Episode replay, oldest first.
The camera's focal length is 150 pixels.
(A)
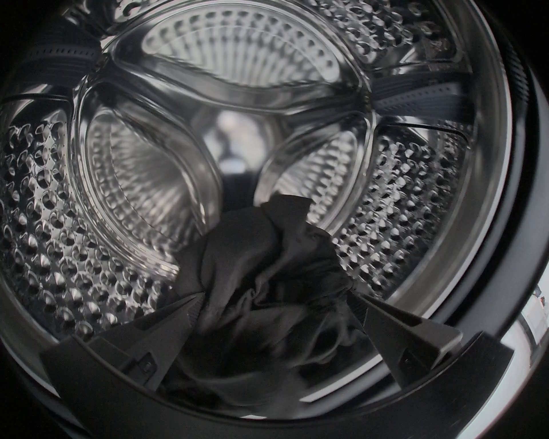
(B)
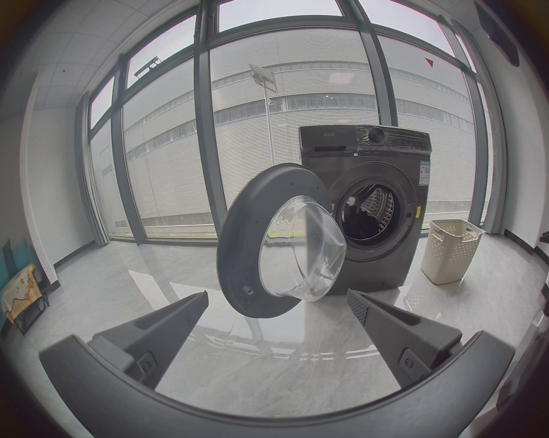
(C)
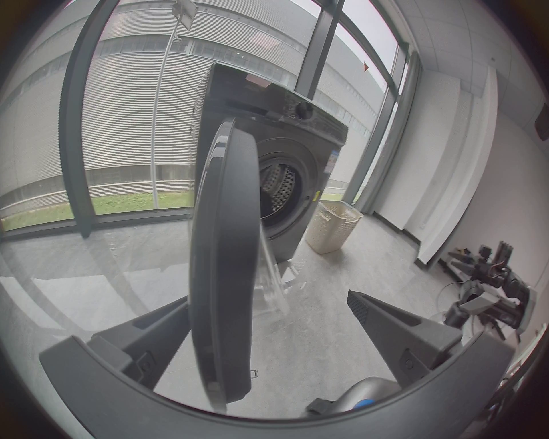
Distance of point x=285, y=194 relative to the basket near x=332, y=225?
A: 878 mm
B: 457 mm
B
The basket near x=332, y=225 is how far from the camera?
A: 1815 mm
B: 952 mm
B
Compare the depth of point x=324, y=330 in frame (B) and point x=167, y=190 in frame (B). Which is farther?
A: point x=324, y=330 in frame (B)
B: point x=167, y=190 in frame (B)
B
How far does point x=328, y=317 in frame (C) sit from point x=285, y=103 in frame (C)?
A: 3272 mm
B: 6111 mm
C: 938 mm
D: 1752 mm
C
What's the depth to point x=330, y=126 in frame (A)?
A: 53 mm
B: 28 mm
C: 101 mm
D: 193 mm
D
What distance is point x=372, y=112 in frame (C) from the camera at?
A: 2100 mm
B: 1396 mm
B
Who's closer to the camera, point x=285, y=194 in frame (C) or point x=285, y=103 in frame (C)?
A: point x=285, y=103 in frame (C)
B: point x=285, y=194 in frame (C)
A
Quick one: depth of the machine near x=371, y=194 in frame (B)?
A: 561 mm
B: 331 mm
A
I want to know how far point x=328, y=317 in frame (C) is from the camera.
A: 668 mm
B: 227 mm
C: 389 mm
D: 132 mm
A
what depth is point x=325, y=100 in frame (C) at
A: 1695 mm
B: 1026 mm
B
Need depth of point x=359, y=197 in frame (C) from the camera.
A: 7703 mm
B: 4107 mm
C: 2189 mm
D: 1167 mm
C
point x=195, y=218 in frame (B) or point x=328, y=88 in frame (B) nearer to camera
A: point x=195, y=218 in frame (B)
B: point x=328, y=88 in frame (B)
B
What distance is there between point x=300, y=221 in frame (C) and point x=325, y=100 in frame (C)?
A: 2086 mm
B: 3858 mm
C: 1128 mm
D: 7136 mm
C
